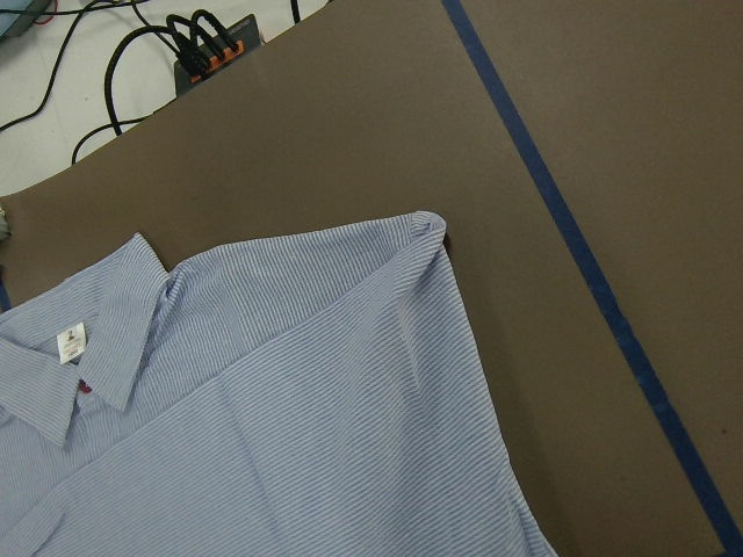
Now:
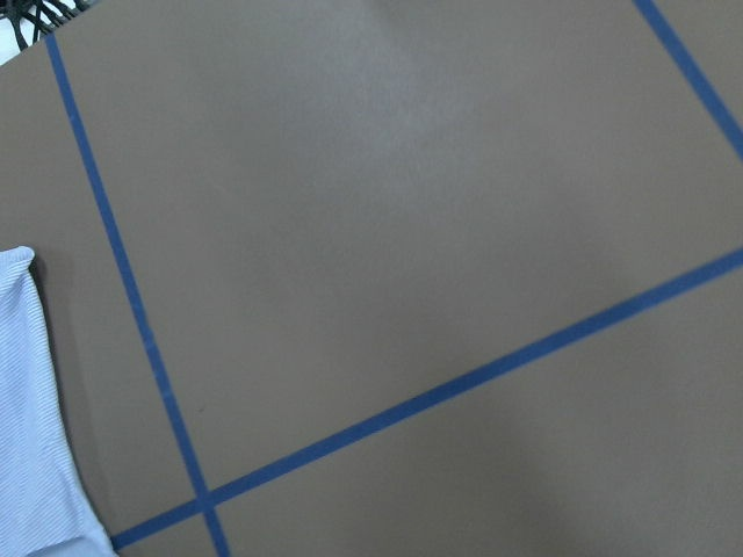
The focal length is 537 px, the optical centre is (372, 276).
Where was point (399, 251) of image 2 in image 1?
out of view
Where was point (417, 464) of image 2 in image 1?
out of view
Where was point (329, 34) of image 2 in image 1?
out of view
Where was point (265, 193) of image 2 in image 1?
out of view
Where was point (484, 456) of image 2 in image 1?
out of view
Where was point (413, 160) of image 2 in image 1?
out of view
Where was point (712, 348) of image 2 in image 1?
out of view
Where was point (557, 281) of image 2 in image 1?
out of view
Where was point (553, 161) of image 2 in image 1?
out of view
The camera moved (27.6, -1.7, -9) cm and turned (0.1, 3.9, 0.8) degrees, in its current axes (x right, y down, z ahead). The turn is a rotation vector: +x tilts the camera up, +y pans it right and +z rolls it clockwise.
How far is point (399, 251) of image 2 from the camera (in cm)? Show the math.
Match in image 1: out of view, so can't triangulate
Depth by eye ≈ 35.6 cm
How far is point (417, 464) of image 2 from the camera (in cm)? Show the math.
Match in image 1: out of view, so can't triangulate
Depth by eye ≈ 33.5 cm
